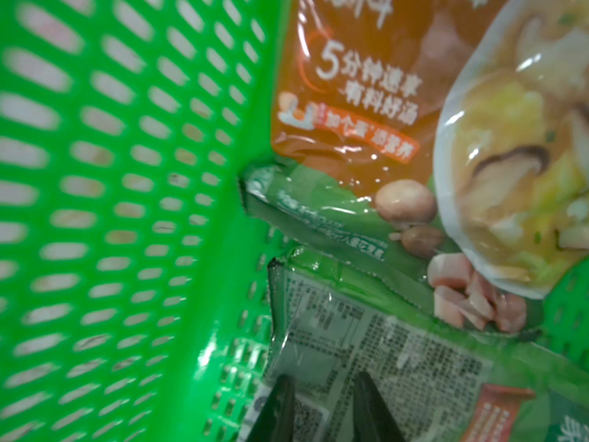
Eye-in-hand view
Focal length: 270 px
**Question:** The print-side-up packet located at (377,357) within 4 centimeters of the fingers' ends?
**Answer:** yes

